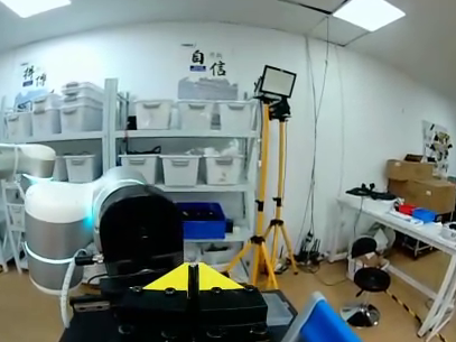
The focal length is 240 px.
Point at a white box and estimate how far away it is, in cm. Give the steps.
Position in the image: (179, 167)
Edges: (164, 170), (197, 170)
Size in pixels = 197 - 164 = 33 px
Actual size ≈ 24.4 cm
Depth = focal length × actual size / size in pixels = 240 × 24.4 / 33 = 177.5 cm
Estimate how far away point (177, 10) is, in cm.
190.5
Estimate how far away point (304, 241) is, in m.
2.452
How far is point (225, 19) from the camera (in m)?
2.075
